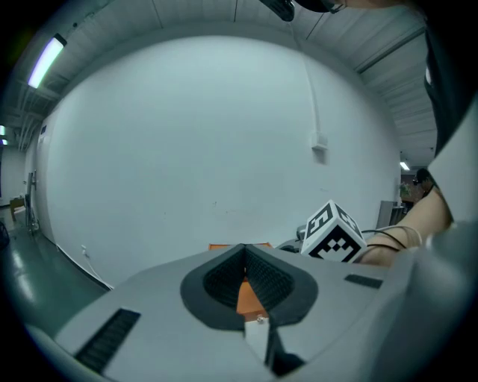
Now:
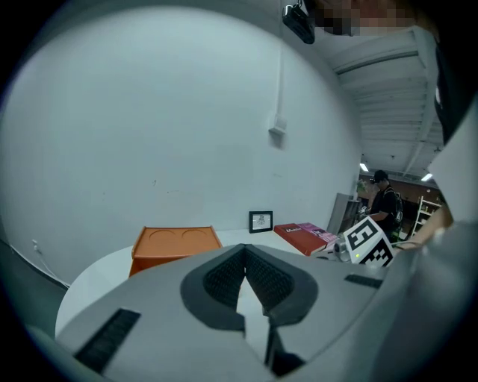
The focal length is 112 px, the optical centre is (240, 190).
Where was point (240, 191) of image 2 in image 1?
[290, 208]
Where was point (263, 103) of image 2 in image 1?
[303, 123]
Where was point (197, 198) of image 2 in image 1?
[253, 216]
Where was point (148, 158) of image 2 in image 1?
[208, 183]
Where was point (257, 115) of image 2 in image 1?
[299, 135]
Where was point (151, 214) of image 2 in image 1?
[210, 232]
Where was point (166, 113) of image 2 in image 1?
[220, 143]
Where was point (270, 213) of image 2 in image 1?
hidden
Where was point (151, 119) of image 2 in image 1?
[208, 149]
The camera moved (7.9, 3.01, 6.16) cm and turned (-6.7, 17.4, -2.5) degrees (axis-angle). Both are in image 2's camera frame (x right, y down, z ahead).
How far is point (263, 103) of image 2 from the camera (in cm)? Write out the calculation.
In image 1: (303, 123)
Lens distortion: too large to triangulate
Depth: about 49.4 cm
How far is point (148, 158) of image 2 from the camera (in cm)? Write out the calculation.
In image 1: (208, 183)
Lens distortion: too large to triangulate
Depth: about 36.1 cm
